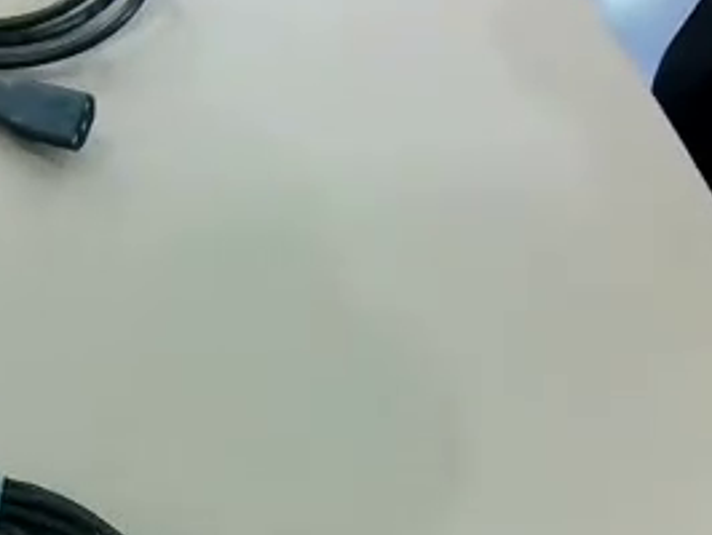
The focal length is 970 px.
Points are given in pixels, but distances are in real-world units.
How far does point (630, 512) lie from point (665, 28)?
217.1 centimetres

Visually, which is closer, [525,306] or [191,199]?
[191,199]

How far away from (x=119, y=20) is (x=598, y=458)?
0.28 metres

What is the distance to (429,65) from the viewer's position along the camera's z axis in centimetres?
48.6

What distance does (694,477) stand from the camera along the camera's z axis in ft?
1.31

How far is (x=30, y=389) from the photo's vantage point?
0.32 metres

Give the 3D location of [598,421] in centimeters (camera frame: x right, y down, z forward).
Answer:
(10.3, 6.2, 39.6)

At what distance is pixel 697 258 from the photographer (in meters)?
0.48

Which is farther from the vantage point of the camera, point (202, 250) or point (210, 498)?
point (202, 250)

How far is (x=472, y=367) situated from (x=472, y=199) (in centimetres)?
9.0

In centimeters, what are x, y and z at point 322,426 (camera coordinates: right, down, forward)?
(-1.2, 5.8, 34.9)

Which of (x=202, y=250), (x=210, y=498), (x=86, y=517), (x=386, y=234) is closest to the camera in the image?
(x=86, y=517)

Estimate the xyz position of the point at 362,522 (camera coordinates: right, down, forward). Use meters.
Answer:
(0.003, 0.089, 0.333)

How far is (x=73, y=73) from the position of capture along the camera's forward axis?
1.325 feet

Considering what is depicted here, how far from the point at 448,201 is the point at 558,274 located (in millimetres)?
59

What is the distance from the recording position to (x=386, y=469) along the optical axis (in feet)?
1.14

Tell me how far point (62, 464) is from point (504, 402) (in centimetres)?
17.6

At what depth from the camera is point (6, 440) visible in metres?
0.30

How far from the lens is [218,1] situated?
1.513 ft

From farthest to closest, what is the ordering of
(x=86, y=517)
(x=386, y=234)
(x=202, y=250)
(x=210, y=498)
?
(x=386, y=234) → (x=202, y=250) → (x=210, y=498) → (x=86, y=517)

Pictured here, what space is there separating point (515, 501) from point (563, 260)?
0.13m

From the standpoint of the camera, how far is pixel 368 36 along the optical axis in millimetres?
483

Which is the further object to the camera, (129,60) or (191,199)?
(129,60)
